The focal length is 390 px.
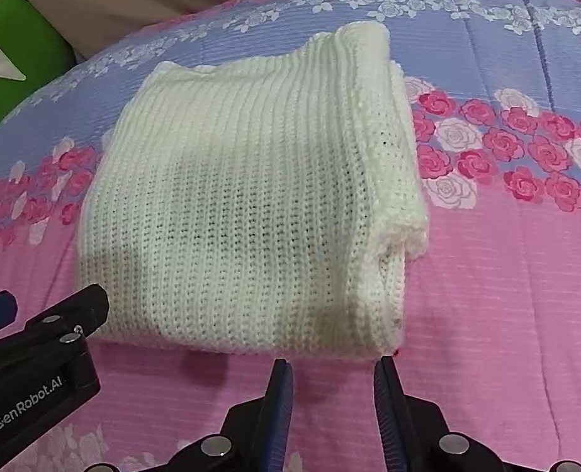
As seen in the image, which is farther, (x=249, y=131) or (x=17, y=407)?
(x=249, y=131)

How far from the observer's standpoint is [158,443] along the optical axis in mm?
216

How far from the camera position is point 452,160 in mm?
266

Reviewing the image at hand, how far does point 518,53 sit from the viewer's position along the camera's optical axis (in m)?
0.31

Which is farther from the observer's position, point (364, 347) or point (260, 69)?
point (260, 69)

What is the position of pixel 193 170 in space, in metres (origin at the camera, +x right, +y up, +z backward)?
(-0.058, 0.040, -0.227)

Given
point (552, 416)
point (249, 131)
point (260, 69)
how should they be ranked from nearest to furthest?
point (552, 416), point (249, 131), point (260, 69)

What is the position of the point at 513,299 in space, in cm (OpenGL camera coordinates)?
(13.4, -3.6, -20.4)

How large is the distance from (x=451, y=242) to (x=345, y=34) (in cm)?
16.3

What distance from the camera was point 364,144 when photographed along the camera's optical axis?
0.19 m

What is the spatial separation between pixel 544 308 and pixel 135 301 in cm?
24.3

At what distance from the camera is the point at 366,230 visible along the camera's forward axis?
0.17 metres

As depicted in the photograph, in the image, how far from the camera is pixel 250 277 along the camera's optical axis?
0.20m

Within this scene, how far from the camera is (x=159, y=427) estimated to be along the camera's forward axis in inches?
8.76

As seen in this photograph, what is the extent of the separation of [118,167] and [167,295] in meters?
0.10

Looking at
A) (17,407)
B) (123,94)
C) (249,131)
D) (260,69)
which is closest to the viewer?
(17,407)

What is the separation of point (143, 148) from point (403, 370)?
0.21 meters

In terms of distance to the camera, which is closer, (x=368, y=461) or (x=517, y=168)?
(x=368, y=461)

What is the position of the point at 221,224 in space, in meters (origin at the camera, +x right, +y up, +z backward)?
(-0.038, 0.006, -0.212)

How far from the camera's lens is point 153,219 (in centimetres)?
21.9

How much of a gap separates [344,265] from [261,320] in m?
0.05

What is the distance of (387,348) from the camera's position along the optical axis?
165 mm

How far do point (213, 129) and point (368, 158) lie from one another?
4.24 inches
